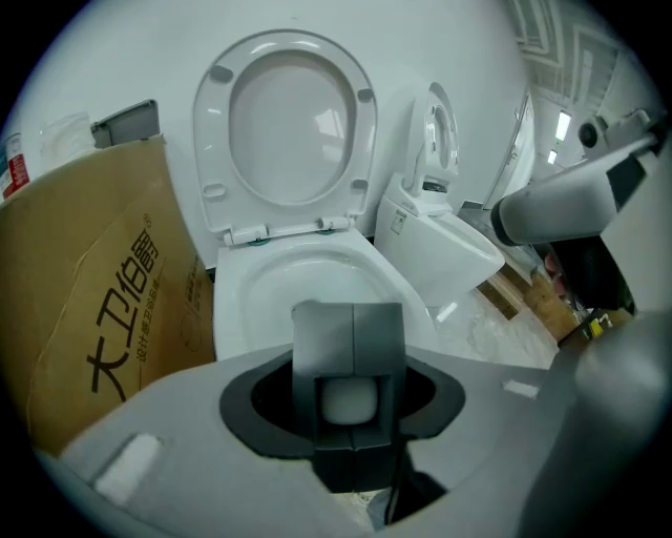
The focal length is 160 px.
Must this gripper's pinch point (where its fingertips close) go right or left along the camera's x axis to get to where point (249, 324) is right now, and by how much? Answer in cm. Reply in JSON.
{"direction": "left", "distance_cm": 16.9}

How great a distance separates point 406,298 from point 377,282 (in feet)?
0.265

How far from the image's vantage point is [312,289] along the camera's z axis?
0.433 metres

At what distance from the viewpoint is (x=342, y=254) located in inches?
15.61

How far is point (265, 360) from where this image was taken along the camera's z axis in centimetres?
7.5

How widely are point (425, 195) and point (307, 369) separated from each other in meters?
0.751

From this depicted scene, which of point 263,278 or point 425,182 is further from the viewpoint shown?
point 425,182

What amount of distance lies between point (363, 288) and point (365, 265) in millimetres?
59

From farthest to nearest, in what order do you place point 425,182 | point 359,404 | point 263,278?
point 425,182
point 263,278
point 359,404

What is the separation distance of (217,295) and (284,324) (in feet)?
0.614

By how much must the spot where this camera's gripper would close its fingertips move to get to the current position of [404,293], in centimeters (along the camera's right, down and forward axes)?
(12.0, -0.1, 18.1)

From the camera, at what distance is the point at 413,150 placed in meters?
0.507

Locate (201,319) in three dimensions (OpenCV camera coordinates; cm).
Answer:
(-47.3, 18.4, 43.0)

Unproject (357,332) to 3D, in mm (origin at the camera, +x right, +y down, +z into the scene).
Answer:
(10, 33, 77)

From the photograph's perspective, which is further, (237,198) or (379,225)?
(379,225)

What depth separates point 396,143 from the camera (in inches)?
24.38

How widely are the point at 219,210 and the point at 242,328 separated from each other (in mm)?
208

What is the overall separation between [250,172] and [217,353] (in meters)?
0.290

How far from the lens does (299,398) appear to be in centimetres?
6.5

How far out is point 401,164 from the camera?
70.7 centimetres

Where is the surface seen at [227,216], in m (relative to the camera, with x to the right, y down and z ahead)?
(-0.206, -0.092, 0.253)

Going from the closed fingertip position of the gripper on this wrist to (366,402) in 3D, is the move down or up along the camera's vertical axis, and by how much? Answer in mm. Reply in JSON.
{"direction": "down", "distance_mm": 23}

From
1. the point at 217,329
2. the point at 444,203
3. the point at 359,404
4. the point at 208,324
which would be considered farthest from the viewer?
the point at 444,203

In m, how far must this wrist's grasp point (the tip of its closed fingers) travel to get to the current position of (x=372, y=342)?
0.039

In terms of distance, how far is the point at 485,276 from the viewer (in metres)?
0.502

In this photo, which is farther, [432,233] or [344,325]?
[432,233]

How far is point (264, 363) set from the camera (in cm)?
7.2
